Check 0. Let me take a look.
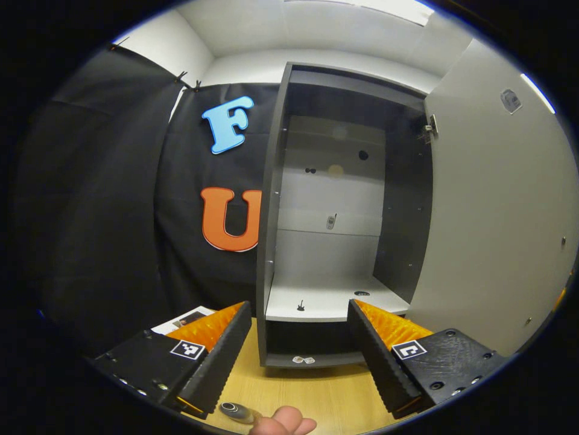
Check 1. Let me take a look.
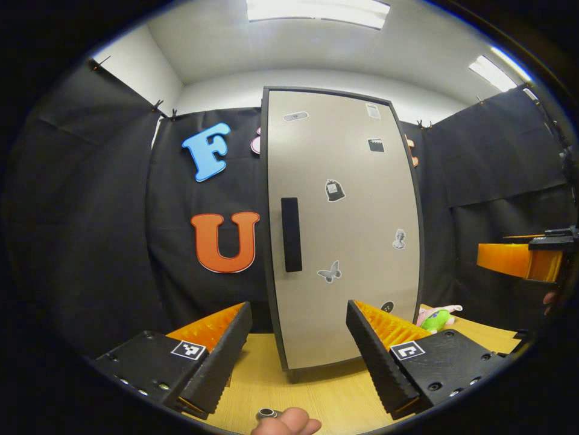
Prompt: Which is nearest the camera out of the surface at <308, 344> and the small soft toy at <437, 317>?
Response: surface at <308, 344>

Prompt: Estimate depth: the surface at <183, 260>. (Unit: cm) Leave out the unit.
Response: 73.3

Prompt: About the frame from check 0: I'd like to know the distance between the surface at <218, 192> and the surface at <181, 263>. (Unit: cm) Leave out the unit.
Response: 40.4

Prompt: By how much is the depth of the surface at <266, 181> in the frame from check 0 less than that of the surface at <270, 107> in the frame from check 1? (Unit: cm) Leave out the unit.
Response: 7.5

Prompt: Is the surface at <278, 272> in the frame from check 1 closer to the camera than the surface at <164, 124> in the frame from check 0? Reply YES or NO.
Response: YES

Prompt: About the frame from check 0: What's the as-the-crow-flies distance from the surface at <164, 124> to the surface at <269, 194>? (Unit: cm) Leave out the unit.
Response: 81.7

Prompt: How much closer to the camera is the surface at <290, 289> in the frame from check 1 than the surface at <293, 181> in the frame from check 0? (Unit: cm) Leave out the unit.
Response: 24.2

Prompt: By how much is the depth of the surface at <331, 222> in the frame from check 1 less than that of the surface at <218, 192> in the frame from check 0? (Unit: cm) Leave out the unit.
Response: 39.9

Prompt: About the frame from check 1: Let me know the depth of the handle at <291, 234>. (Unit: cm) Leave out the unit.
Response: 33.6

